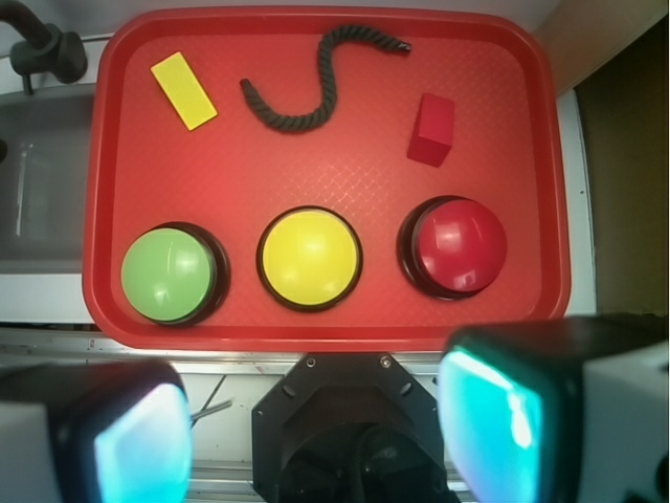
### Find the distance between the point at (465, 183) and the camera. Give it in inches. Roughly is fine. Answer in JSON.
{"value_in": 12}

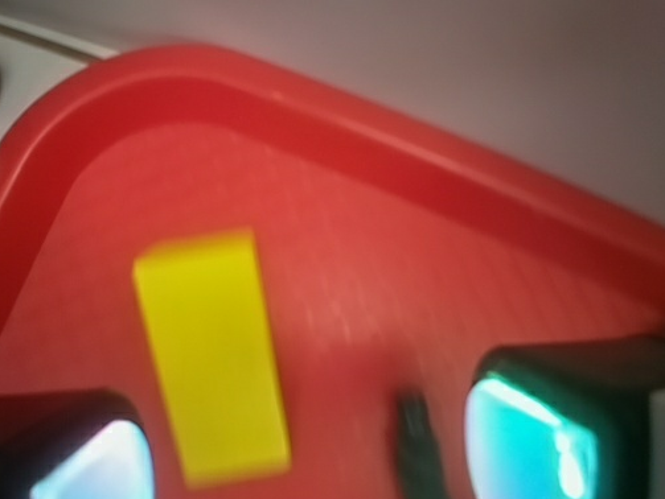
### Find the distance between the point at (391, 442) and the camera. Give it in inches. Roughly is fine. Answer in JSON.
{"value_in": 5}

